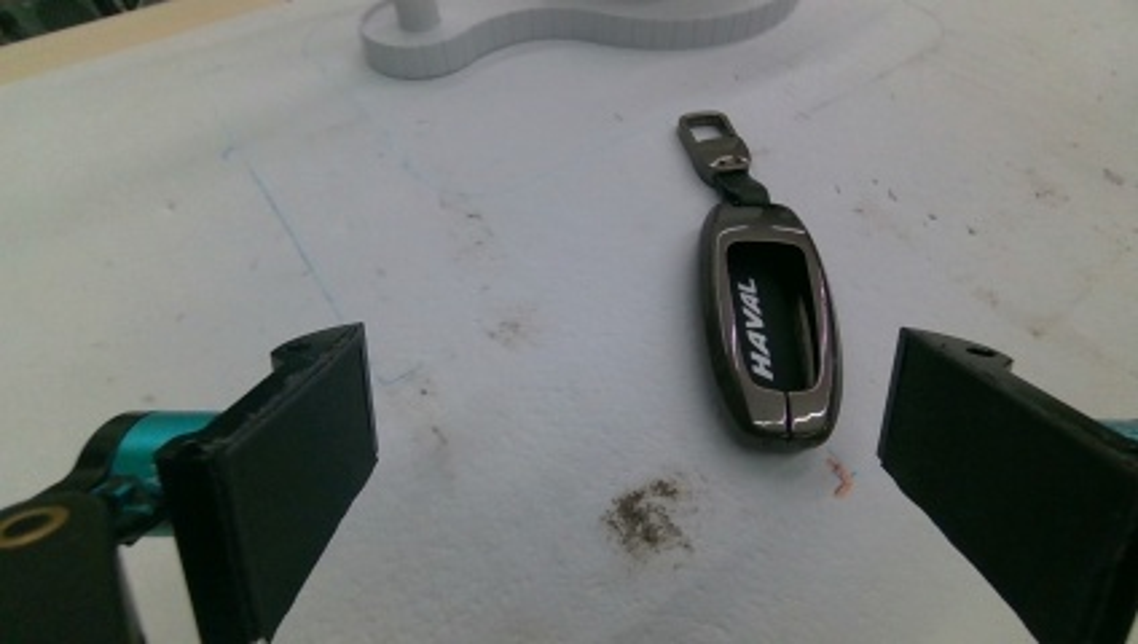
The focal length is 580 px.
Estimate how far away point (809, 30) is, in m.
0.300
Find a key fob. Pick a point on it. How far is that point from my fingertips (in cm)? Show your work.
Where the fingertips would meet: pixel (618, 360), depth ~ 11.4 cm
Key fob: pixel (768, 301), depth ~ 18.2 cm
Ahead = object depth - fingertip depth = 18.2 - 11.4 = 6.8 cm
Right of the fingertips ~ 5.3 cm
Down from the fingertips ~ -1.4 cm
Distance = sqrt(ahead**2 + right**2 + down**2) = sqrt(6.8**2 + 5.3**2 + (-1.4)**2) = 8.7 cm
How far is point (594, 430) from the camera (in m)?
0.171
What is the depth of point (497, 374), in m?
0.182
